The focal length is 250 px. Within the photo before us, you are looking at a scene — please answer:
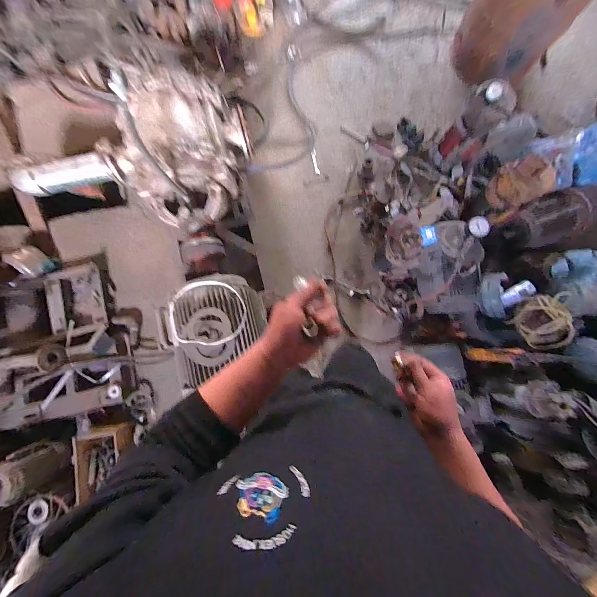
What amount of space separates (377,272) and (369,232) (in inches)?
10.37

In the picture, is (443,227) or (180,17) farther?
(180,17)

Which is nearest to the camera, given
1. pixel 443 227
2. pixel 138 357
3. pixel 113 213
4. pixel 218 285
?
pixel 218 285

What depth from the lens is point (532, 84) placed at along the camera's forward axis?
72.57 inches

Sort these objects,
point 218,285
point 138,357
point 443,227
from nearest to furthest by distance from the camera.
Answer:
point 218,285
point 443,227
point 138,357

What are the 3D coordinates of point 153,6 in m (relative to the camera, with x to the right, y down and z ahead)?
(-0.914, -1.839, 1.595)

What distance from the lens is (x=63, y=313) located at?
1.454m

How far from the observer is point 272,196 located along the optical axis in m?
1.656

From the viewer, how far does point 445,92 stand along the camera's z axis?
168.3 cm

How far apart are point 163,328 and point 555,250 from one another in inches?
78.31

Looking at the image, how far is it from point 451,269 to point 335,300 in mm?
624

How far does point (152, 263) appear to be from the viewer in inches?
59.69

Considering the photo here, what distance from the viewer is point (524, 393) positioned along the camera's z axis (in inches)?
44.83

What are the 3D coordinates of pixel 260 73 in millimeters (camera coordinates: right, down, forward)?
(-260, -1550, 1750)

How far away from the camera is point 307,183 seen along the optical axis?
165.3 cm

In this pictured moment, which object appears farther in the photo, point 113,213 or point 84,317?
point 113,213

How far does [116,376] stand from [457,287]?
6.112ft

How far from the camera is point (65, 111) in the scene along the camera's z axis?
160.0 cm

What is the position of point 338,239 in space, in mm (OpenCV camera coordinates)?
(248, -371, 1586)

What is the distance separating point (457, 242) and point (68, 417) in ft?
7.227

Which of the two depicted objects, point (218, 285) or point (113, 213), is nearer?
point (218, 285)

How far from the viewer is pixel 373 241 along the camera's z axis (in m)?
1.567

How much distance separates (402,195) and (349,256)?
516mm
